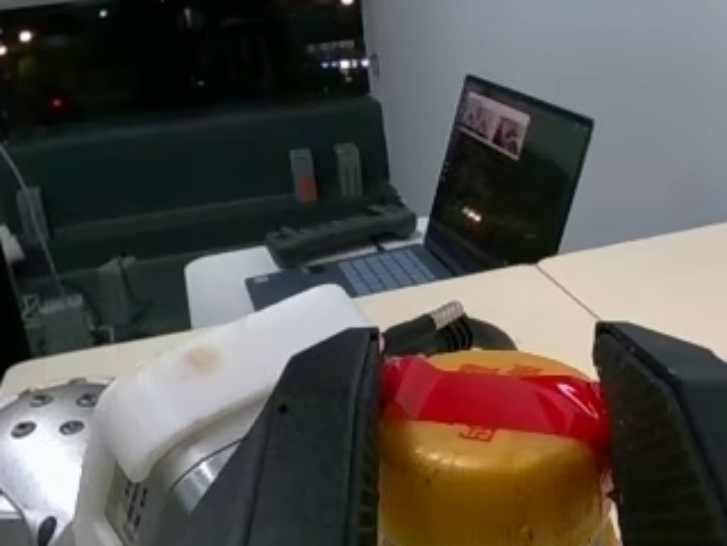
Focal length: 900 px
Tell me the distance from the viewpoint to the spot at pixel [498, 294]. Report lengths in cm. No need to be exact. roughly 69cm
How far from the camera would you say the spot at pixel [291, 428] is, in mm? roughly 75mm
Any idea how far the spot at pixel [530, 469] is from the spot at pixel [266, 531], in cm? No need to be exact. roughly 3cm
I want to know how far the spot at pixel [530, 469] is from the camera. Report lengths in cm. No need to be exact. roughly 9cm
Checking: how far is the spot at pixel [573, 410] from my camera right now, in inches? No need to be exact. roughly 4in
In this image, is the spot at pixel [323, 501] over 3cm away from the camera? yes
